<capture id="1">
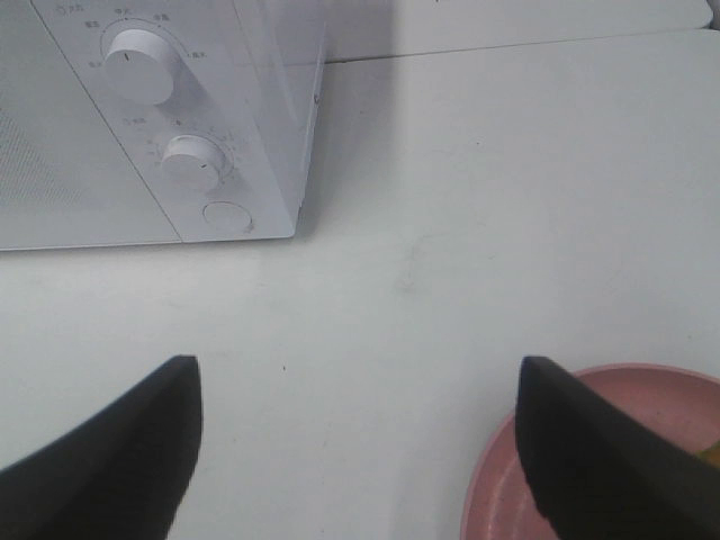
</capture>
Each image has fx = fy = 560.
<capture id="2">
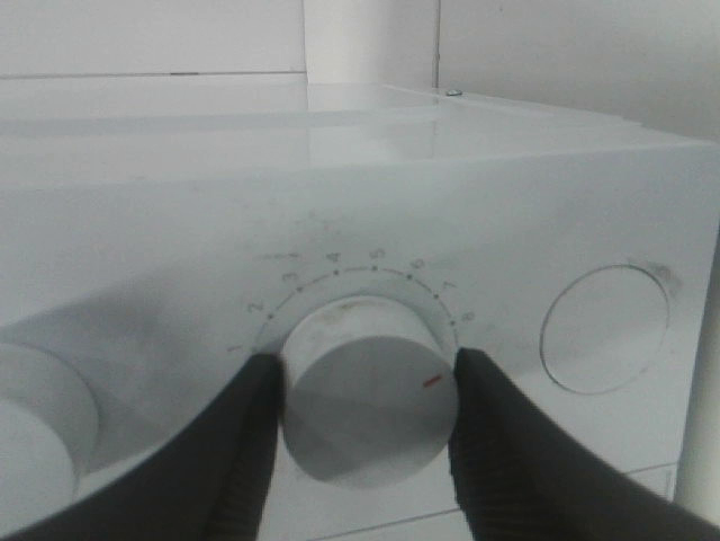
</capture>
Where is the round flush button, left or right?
right
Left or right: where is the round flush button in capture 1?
left
